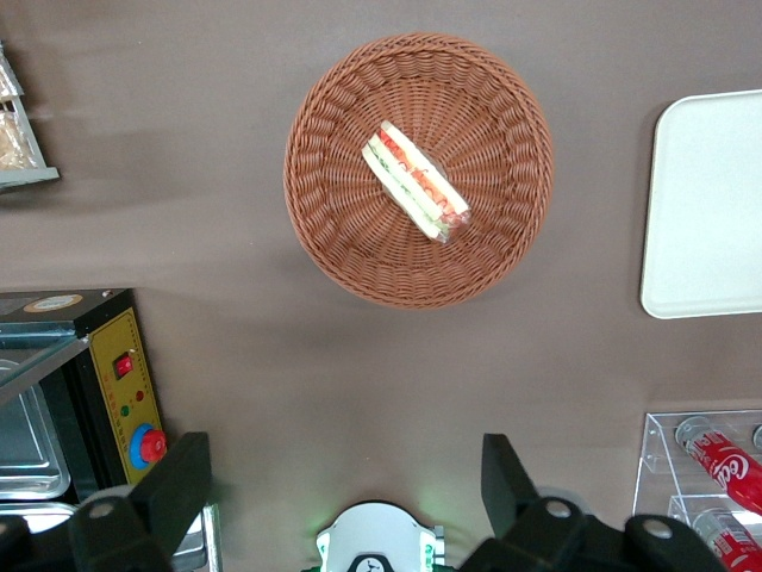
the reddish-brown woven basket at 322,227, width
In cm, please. ~28.9 centimetres
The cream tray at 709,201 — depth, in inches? ~21.6 inches
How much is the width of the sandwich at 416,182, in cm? ~5.3 centimetres
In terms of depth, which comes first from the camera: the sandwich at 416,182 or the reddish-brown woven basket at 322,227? the sandwich
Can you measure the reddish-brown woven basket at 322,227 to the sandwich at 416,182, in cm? ~13.7 centimetres
